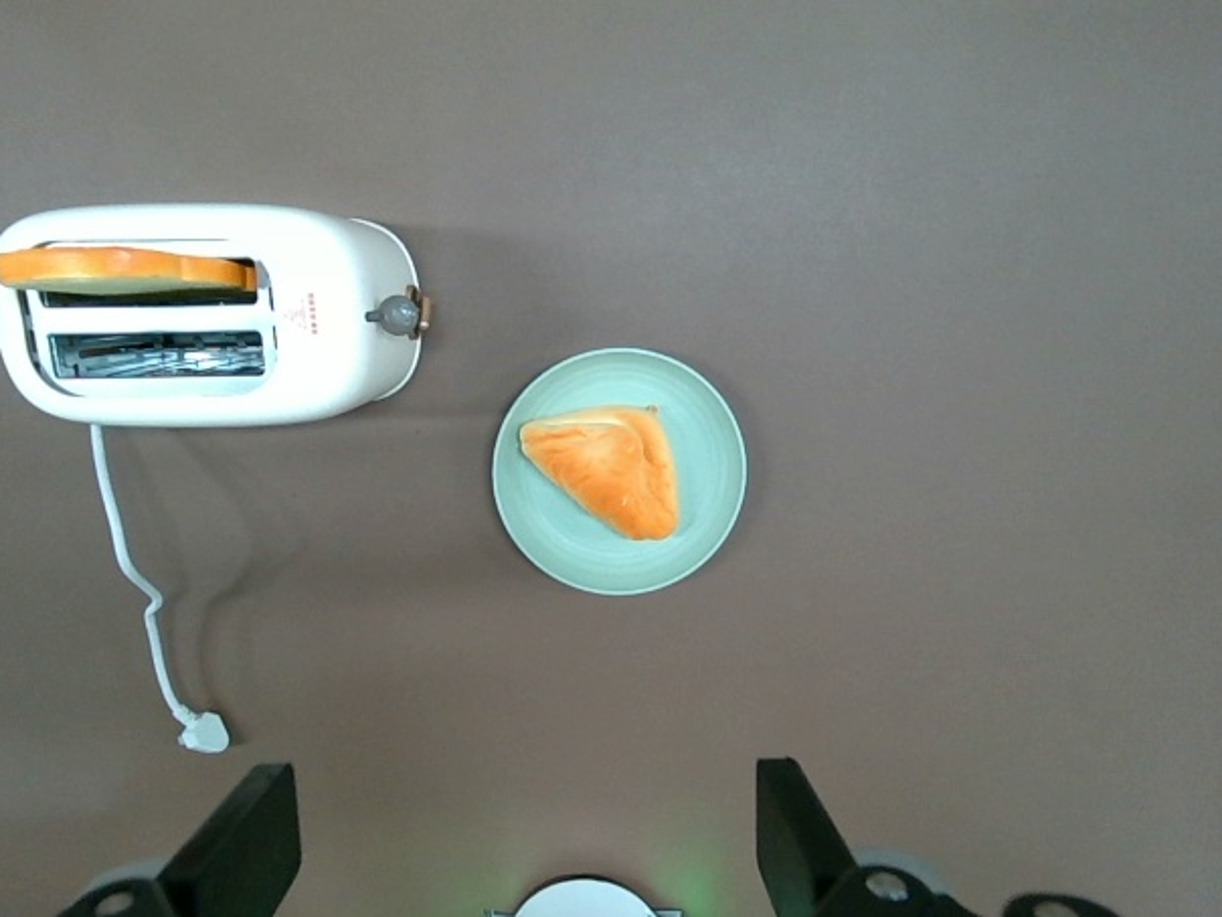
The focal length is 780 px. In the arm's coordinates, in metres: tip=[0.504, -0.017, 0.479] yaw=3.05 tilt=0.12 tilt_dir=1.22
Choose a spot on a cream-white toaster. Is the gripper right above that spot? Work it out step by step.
Cream-white toaster: at (211, 314)
Where the gripper would land: (590, 412)
Offset right in the image: about -0.219 m
Offset up in the image: about 0.084 m
Image right, in the arm's axes = (cos(yaw), sin(yaw)) = (cos(3.05), sin(3.05)) = (-0.996, 0.091)
Image up, in the arm's axes = (-sin(yaw), cos(yaw)) = (-0.091, -0.996)
Move = offset right * image right + offset up * image up = -0.219 * (-0.996, 0.091) + 0.084 * (-0.091, -0.996) = (0.210, -0.104) m
Target = tip + move = (0.504, -0.017) + (0.210, -0.104) = (0.714, -0.121) m
Length of the move = sqrt(0.210^2 + (-0.104)^2) = 0.234 m
Lined up (within 0.02 m)? 0.234 >= 0.02, so no
